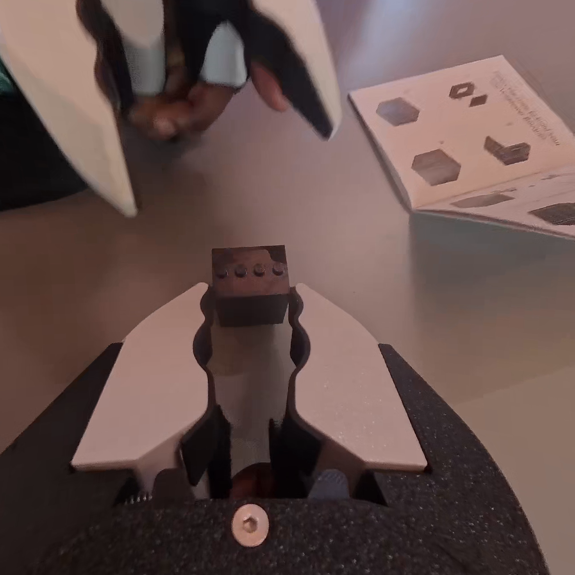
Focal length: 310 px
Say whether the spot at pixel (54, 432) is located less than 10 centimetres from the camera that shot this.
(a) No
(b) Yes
(b) Yes
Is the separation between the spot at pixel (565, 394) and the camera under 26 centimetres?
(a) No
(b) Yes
(b) Yes
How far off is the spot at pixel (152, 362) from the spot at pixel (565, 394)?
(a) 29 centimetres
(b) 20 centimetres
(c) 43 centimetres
(b) 20 centimetres
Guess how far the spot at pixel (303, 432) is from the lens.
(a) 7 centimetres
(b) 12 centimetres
(a) 7 centimetres
